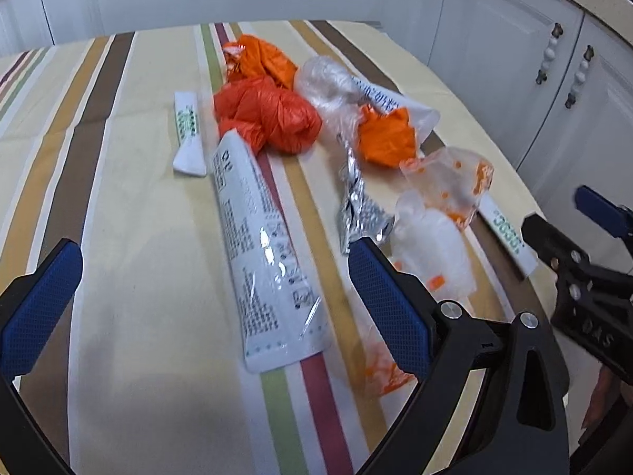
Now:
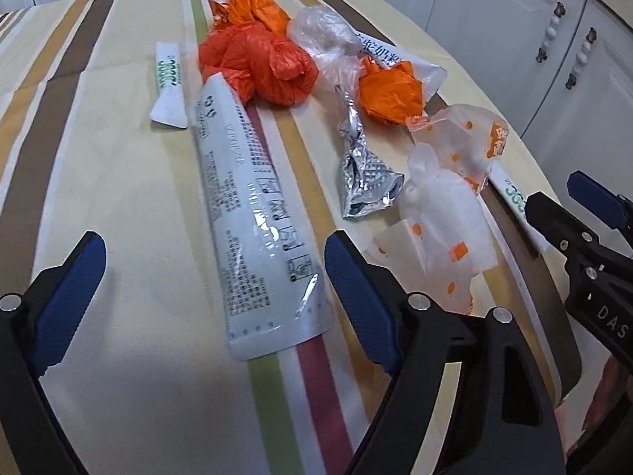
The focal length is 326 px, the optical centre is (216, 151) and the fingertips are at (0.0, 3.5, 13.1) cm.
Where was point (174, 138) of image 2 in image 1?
[195, 186]
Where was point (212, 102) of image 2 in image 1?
[228, 157]
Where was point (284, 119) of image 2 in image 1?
[292, 165]
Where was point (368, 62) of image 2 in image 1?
[367, 110]
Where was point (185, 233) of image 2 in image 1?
[207, 270]
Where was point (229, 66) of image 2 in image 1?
[242, 119]
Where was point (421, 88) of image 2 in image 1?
[413, 133]
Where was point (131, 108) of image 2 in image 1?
[155, 157]
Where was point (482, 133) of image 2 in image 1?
[469, 171]
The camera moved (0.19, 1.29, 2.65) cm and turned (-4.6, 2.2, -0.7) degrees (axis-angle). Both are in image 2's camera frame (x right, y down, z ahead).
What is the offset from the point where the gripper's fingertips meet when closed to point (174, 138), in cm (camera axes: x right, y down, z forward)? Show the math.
Same point in image 1: (195, 186)
Lens distortion: small
Corrected for the turn = (195, 186) rotated by (4.6, -2.2, 0.7) degrees = (182, 159)
Disparity in y = 159 - 138 = 21 px
Pixels from centre = 159 - 151 = 8 px
Depth = (focal length * move down - pixels from centre * move ahead) / disparity = (326 * 1.29 - 8 * 2.65) / 21 = (420.54 - 21.2) / 21 = 399.34 / 21 = 19.0 cm
Right of the camera = (x - centre x) * depth / focal length = (174 - 216) * 19.0 / 326 = -2.4 cm
Down from the camera = (y - centre y) * depth / focal length = (138 - 151) * 19.0 / 326 = -0.8 cm
Offset = (right, down, depth) - fingertips = (-2.4, -0.8, 19.0) - (0.0, 3.5, 13.1) = (-2.4, -4.3, 5.9) cm
If I closed now, would that point be between the fingertips? no
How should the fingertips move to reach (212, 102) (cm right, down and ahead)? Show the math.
Same point in image 1: (228, 157)
Lens distortion: small
Corrected for the turn = (228, 157) rotated by (4.6, -2.2, 0.7) degrees = (216, 131)
Disparity in y = 131 - 102 = 29 px
Pixels from centre = 131 - 151 = -20 px
Depth = (focal length * move down - pixels from centre * move ahead) / disparity = (326 * 1.29 - (-20) * 2.65) / 29 = (420.54 - (-53)) / 29 = 473.54 / 29 = 16.3 cm
Right of the camera = (x - centre x) * depth / focal length = (212 - 216) * 16.3 / 326 = -0.2 cm
Down from the camera = (y - centre y) * depth / focal length = (102 - 151) * 16.3 / 326 = -2.5 cm
Offset = (right, down, depth) - fingertips = (-0.2, -2.5, 16.3) - (0.0, 3.5, 13.1) = (-0.2, -6.0, 3.2) cm
If I closed now, would that point be between the fingertips? no
